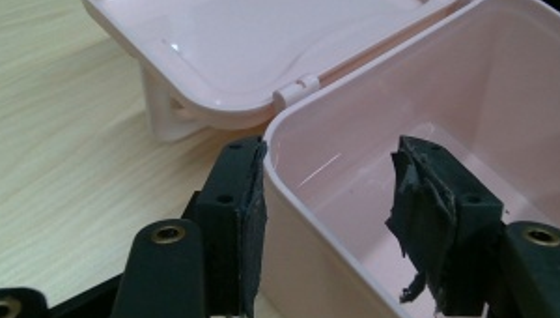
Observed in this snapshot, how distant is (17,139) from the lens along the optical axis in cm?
28.0

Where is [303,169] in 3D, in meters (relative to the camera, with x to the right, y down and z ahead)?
(0.013, 0.006, 0.226)

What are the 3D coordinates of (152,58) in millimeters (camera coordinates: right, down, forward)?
(-57, -45, 183)

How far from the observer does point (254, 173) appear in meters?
0.092

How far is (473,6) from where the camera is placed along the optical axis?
0.740ft

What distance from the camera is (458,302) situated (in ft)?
0.262

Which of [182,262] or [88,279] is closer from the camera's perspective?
[182,262]

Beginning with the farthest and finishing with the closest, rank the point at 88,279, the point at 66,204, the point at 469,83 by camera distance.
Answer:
1. the point at 469,83
2. the point at 66,204
3. the point at 88,279

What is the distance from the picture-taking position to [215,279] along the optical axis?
0.257 ft

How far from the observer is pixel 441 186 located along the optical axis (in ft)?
0.268

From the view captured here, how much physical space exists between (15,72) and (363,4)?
26.2 cm

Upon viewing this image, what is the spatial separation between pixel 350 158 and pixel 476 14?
0.119m

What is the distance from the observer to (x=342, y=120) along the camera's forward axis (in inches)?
8.28

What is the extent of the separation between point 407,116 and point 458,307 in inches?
9.39

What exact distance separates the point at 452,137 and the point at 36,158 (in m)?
0.311

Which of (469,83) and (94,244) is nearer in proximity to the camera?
(94,244)

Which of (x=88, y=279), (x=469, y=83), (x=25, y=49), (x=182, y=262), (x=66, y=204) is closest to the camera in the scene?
(x=182, y=262)

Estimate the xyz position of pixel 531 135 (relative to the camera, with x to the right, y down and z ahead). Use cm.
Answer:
(18.1, -1.7, 28.2)

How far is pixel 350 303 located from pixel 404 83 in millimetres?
140

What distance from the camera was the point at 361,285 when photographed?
0.132 metres

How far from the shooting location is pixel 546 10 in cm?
23.6

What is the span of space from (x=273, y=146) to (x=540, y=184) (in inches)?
9.46

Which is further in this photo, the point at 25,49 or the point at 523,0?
the point at 25,49
